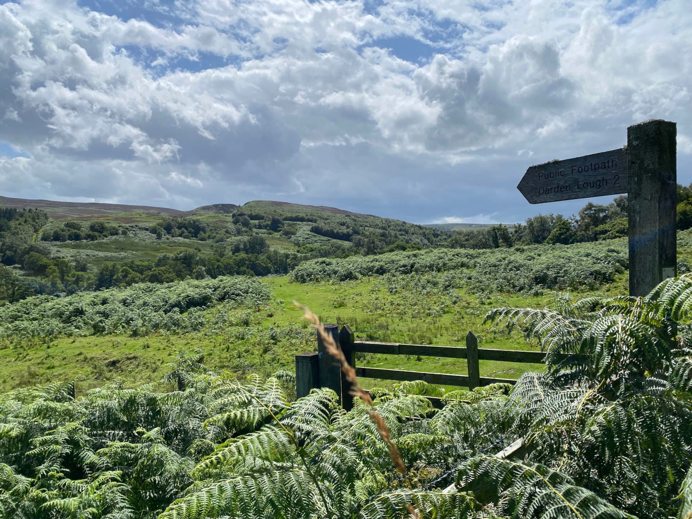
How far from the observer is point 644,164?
311 cm

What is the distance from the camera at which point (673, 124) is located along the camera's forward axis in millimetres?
3092

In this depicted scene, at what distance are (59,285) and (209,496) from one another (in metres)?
41.0

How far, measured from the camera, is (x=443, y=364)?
10.6 metres

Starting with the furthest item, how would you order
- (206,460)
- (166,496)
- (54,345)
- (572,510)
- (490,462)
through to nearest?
1. (54,345)
2. (166,496)
3. (206,460)
4. (490,462)
5. (572,510)

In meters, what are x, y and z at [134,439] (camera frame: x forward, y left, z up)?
(4.14, 1.98, -1.69)

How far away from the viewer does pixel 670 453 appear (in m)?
1.52

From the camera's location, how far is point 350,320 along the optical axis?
17156 mm

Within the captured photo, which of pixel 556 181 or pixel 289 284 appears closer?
pixel 556 181

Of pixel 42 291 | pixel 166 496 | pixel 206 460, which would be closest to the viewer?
pixel 206 460

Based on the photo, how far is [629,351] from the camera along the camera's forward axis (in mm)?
1875

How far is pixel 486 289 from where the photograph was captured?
2122cm

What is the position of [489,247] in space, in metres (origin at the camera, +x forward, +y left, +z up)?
(57.41, -18.60, 1.56)

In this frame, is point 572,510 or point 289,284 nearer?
point 572,510

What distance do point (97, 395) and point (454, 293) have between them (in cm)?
1827

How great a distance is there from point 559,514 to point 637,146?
277 cm

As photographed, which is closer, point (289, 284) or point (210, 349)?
point (210, 349)

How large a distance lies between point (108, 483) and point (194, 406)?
1.36 metres

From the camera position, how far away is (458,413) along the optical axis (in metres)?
2.53

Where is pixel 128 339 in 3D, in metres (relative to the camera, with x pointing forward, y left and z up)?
(17.12, 8.39, -3.08)

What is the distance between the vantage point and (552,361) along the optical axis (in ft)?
7.25

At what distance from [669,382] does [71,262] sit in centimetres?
5698

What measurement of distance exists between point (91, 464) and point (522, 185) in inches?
169
